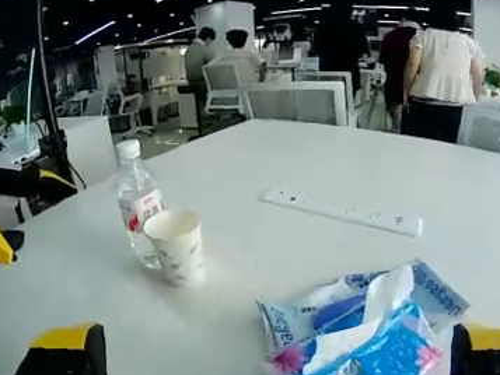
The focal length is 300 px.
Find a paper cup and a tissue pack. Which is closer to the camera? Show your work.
Paper cup: pixel (160, 227), depth ~ 36.2 cm
Tissue pack: pixel (353, 342), depth ~ 17.9 cm
Depths: 17.9 < 36.2
Closer: tissue pack
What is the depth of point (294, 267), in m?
0.395
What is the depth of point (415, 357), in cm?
20.0
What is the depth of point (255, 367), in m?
0.257
